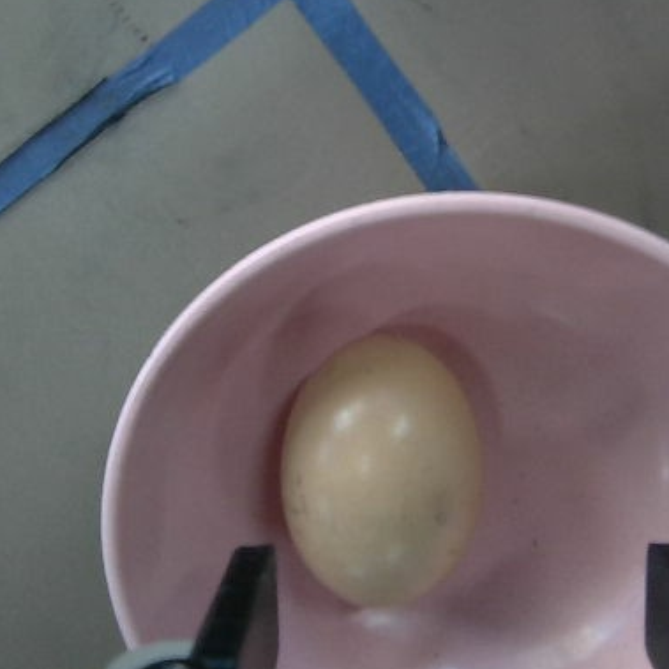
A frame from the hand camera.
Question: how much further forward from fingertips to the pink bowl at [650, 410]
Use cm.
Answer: ~1.6 centimetres

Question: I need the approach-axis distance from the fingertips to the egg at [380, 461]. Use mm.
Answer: ~8 millimetres

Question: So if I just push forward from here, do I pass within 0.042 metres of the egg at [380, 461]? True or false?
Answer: True

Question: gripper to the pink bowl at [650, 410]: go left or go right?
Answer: Right

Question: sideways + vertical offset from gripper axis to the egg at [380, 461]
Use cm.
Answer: Left by 1.5 centimetres / up by 2.2 centimetres

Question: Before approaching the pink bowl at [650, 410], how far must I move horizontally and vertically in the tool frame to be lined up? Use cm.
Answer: Right by 4.2 centimetres / up by 3.0 centimetres

